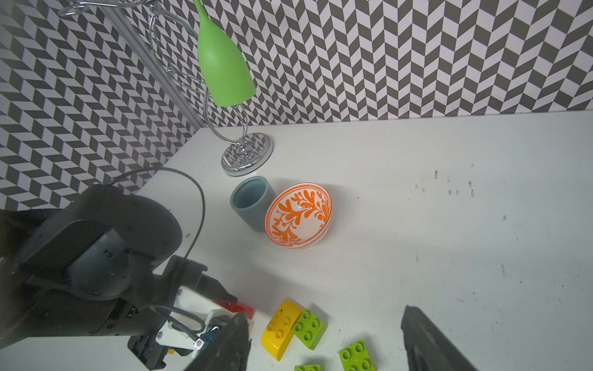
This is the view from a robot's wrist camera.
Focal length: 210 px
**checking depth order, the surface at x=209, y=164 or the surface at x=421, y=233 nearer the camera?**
The surface at x=421, y=233

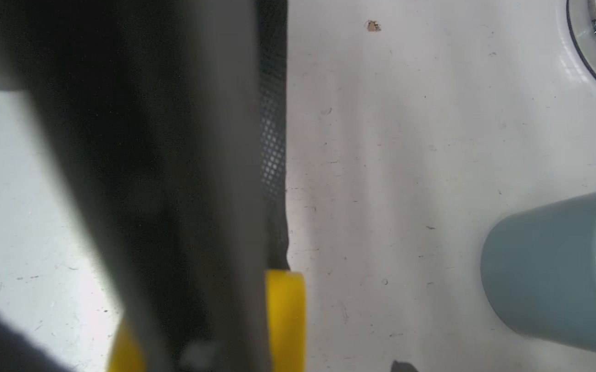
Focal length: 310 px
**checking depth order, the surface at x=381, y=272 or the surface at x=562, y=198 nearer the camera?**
The surface at x=381, y=272

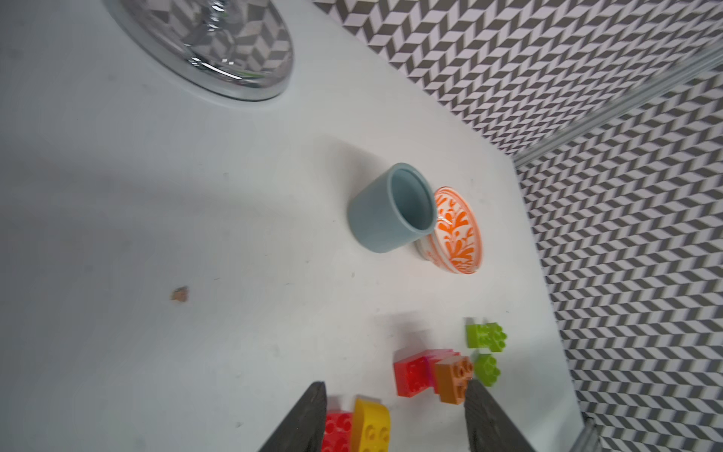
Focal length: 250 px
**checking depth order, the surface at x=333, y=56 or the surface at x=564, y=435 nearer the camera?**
The surface at x=333, y=56

